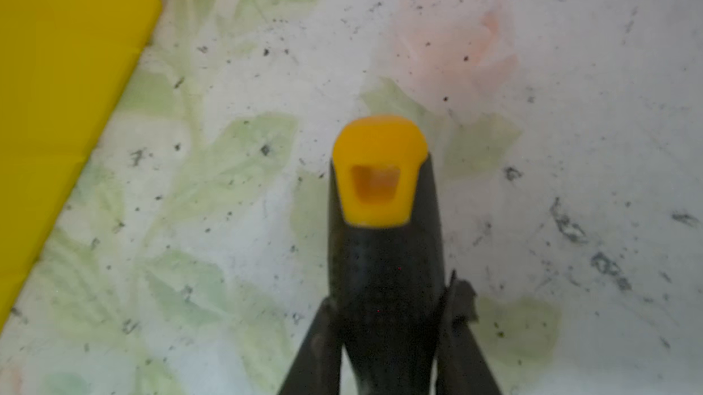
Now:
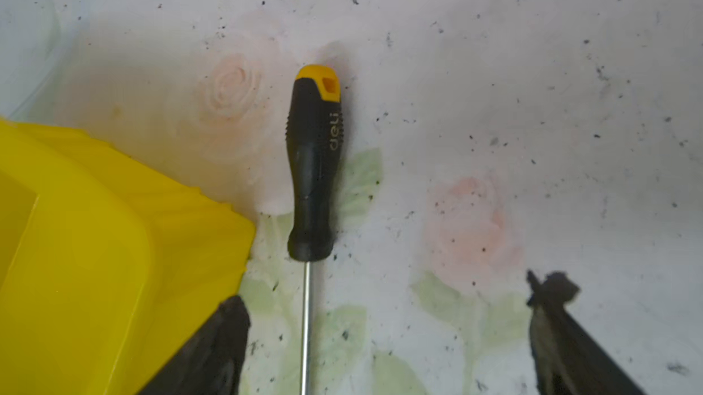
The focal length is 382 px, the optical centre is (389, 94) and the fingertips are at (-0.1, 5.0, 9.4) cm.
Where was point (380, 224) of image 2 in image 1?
[333, 15]
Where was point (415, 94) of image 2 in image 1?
out of view
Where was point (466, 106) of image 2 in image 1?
out of view
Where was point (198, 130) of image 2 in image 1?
out of view
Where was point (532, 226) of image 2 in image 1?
[534, 35]
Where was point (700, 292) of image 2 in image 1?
out of view
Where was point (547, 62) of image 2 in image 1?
out of view
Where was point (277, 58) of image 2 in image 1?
out of view
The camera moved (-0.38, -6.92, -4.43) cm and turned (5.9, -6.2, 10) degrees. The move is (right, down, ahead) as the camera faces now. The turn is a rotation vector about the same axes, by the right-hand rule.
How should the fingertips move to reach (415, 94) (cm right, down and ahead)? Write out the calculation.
Same point in image 1: out of view, so can't triangulate
Depth by eye ≈ 19.2 cm
Right of the camera = (x - centre x) * depth / focal length = (415 - 389) * 19.2 / 382 = 1.3 cm
Down from the camera = (y - centre y) * depth / focal length = (94 - 94) * 19.2 / 382 = 0.0 cm
From the fingertips = (right, down, depth) - fingertips = (1.3, 0.0, 19.2) - (-0.1, 5.0, 9.4) = (1.4, -5.0, 9.8) cm
Would closing now pinch that exact spot? no
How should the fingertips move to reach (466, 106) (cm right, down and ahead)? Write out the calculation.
Same point in image 1: out of view, so can't triangulate
Depth by eye ≈ 18.4 cm
Right of the camera = (x - centre x) * depth / focal length = (466 - 389) * 18.4 / 382 = 3.7 cm
Down from the camera = (y - centre y) * depth / focal length = (106 - 94) * 18.4 / 382 = 0.6 cm
From the fingertips = (right, down, depth) - fingertips = (3.7, 0.6, 18.4) - (-0.1, 5.0, 9.4) = (3.8, -4.4, 9.0) cm
Would closing now pinch that exact spot? no
